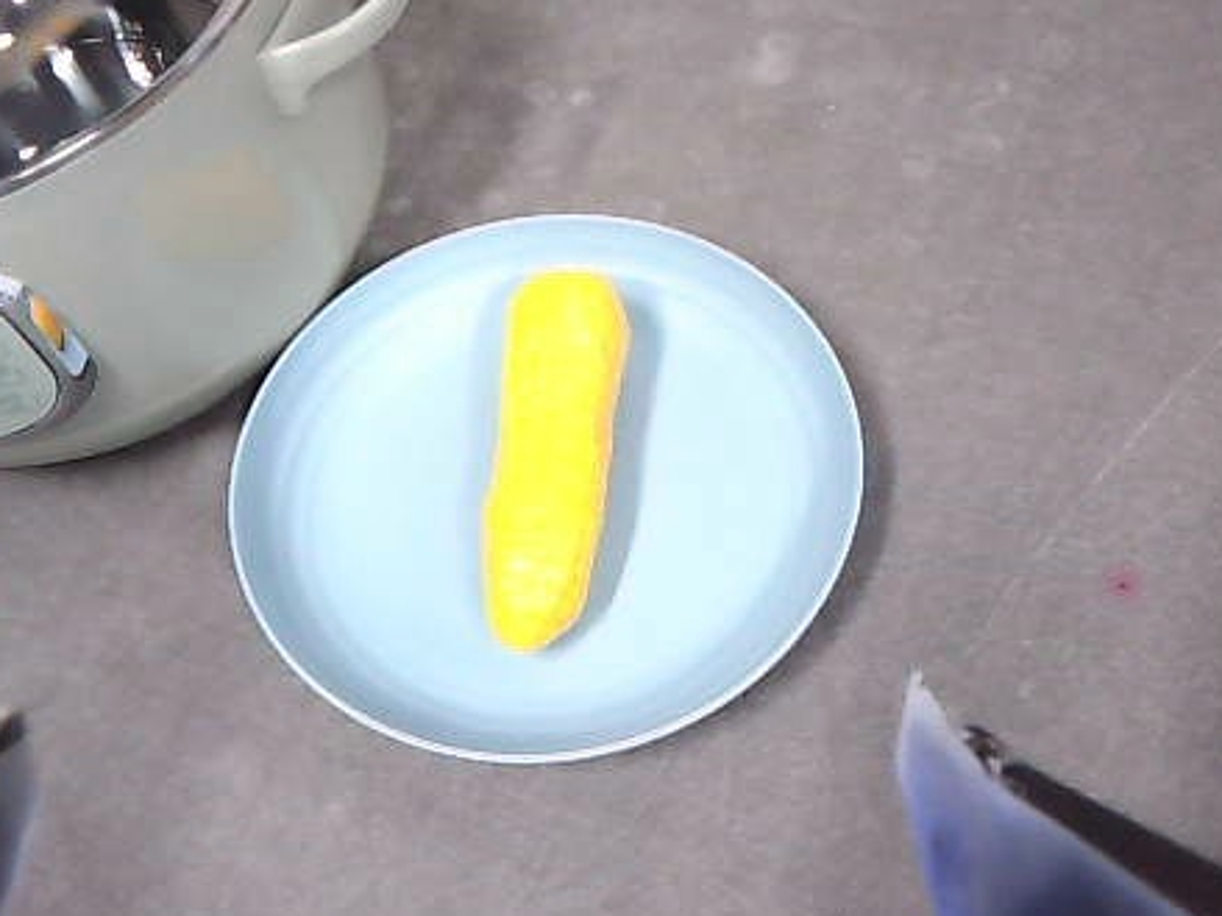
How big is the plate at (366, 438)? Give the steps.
Physical size ~ 19.7 cm
Edge pixels: (232, 488), (861, 488)
Size in the image = 861 - 232 = 629 px
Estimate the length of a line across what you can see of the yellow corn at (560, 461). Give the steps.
Physical size ~ 3.4 cm
Edge pixels: (497, 454), (608, 467)
Size in the image = sqrt((608 - 497)**2 + (467 - 454)**2) = 112 px
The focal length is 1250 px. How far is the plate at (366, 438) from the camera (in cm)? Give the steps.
Distance = focal length * physical size / size in the image = 1250 * 19.7 / 629 = 39.1 cm
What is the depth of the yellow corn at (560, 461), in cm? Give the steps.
Distance = focal length * physical size / size in the image = 1250 * 3.4 / 112 = 37.9 cm
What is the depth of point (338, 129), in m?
0.408
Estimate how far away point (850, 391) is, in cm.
41.2
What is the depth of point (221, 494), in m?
0.435
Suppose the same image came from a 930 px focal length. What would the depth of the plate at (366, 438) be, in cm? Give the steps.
Distance = focal length * physical size / size in the image = 930 * 19.7 / 629 = 29.1 cm
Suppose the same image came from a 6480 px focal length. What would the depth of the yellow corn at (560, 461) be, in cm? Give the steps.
Distance = focal length * physical size / size in the image = 6480 * 3.4 / 112 = 196.7 cm
